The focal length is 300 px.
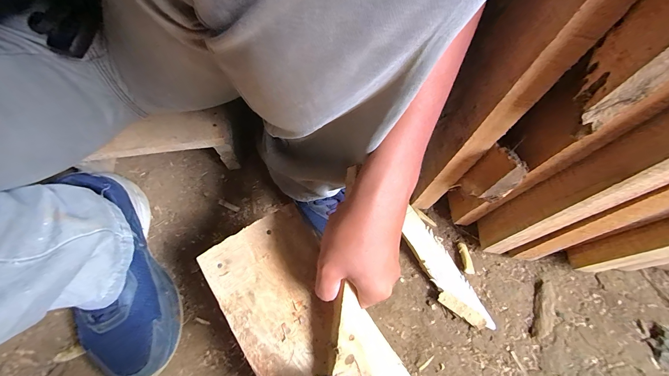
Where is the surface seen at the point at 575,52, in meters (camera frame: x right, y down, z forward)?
(0.188, -0.106, 0.234)

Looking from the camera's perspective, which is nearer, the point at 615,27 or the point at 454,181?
the point at 615,27

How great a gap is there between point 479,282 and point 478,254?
0.136ft

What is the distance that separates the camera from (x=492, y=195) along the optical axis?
1.140 feet

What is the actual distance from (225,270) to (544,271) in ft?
1.484

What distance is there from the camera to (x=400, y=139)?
0.222 meters

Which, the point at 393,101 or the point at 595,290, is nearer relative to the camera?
the point at 393,101

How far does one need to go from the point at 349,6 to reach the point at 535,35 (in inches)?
8.99

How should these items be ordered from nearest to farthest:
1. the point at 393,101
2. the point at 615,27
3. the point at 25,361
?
1. the point at 393,101
2. the point at 615,27
3. the point at 25,361

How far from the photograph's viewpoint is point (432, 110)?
9.11 inches

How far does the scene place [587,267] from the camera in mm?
418

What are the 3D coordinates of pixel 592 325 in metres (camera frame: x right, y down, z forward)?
(0.357, 0.191, 0.414)

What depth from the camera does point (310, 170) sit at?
338 millimetres

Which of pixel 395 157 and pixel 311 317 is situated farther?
pixel 311 317

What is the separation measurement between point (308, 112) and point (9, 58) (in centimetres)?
25.4

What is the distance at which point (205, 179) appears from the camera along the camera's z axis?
50.0 cm

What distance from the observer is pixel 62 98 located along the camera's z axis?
0.883 ft

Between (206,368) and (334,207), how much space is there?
0.268 meters

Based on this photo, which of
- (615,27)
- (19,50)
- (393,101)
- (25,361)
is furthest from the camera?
(25,361)

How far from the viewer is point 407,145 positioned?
22.5 centimetres

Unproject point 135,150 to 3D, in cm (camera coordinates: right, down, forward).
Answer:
(-26.6, -5.0, 40.1)

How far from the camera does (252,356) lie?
0.278 metres

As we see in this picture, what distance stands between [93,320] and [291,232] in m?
0.266
